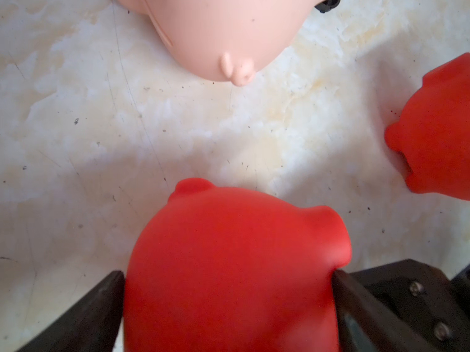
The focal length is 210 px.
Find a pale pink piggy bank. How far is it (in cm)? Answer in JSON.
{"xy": [225, 24], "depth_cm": 10.1}
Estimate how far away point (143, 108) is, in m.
0.16
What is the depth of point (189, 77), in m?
0.17
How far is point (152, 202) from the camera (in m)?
0.15
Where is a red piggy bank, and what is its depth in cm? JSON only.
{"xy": [236, 258], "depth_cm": 7.7}
